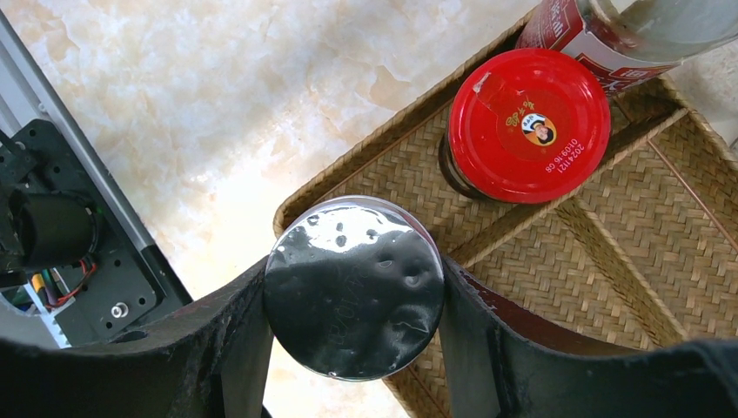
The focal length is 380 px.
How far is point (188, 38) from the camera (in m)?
0.322
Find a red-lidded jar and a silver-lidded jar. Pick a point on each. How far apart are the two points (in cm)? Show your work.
Red-lidded jar: pixel (524, 144), depth ~ 15.7 cm
Silver-lidded jar: pixel (354, 273), depth ~ 11.5 cm
Offset across the image ~ 8.4 cm
Depth offset = 15.7 - 11.5 = 4.2 cm
Distance = sqrt(offset across the image**2 + depth offset**2) = sqrt(8.4**2 + 4.2**2) = 9.4 cm
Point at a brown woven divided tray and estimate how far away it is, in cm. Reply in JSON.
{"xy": [613, 259], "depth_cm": 24.3}
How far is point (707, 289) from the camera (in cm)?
27.6
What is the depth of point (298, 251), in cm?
11.7
